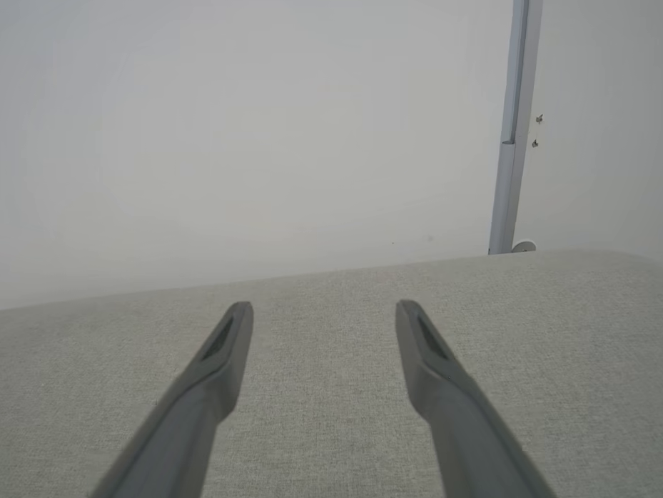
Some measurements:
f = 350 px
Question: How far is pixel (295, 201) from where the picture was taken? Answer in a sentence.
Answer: Pixel (295, 201) sits 23.9 inches from the camera.

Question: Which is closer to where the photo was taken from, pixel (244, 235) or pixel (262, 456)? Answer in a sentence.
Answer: The nearer to the camera, of pixel (244, 235) and pixel (262, 456), is pixel (262, 456).

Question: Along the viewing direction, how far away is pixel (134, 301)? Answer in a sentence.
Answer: From the lens, pixel (134, 301) is about 18.4 inches away.

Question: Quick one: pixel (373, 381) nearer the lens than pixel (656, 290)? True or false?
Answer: true

